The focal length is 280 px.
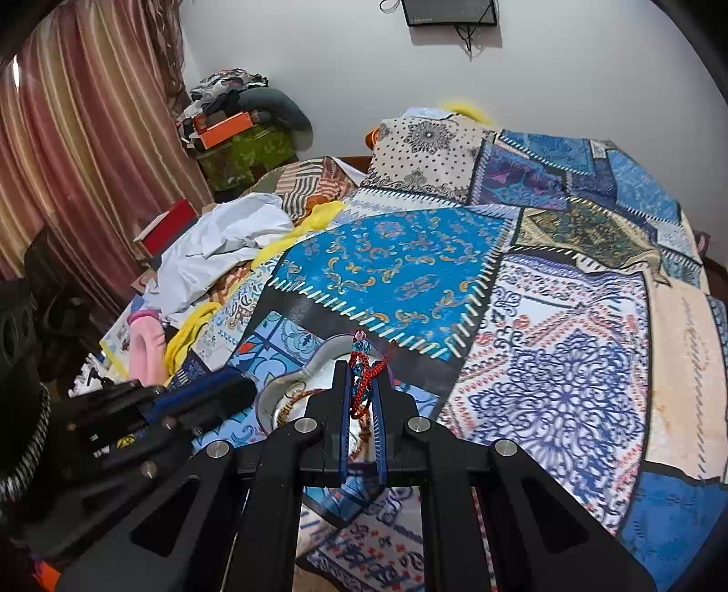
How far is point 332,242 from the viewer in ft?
1.020

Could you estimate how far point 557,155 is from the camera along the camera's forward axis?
1.555 feet

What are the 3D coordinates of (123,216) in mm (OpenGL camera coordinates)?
(-1329, 488, -1160)

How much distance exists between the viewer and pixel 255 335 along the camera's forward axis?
0.867ft

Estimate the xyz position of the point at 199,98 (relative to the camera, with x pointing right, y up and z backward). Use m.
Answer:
(-0.994, 1.309, -1.249)

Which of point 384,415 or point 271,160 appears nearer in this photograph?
point 384,415

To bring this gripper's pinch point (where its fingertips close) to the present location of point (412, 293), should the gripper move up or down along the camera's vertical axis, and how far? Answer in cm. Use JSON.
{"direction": "up", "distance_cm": 4.4}

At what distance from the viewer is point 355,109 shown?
1.266 m

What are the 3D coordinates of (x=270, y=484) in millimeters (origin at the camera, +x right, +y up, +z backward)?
(-20, -45, -56)

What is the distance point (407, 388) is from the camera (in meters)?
0.208

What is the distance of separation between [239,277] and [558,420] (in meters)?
0.634

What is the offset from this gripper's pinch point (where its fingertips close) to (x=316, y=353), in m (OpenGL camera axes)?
(-0.029, -0.002, -0.077)

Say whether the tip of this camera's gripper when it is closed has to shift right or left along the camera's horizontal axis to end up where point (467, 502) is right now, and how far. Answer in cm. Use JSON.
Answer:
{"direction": "right", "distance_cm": 2.5}

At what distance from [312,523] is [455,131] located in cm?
65.6

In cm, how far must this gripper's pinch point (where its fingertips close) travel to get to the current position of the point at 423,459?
6.3

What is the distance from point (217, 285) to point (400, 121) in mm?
570

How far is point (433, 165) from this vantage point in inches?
18.77

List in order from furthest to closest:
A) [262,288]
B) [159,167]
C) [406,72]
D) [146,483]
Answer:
1. [159,167]
2. [406,72]
3. [262,288]
4. [146,483]

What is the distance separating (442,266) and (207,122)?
1.536 meters

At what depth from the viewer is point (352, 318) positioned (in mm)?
253

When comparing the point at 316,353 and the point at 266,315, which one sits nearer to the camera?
the point at 316,353

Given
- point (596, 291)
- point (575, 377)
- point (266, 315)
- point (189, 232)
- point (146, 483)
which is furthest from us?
point (189, 232)

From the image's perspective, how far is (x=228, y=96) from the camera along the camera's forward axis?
107.4 centimetres

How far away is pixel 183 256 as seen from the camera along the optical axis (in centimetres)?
67.8

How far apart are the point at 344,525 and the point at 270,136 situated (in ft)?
5.550

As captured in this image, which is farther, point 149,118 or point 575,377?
point 149,118

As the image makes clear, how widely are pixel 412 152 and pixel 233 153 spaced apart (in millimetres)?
1161
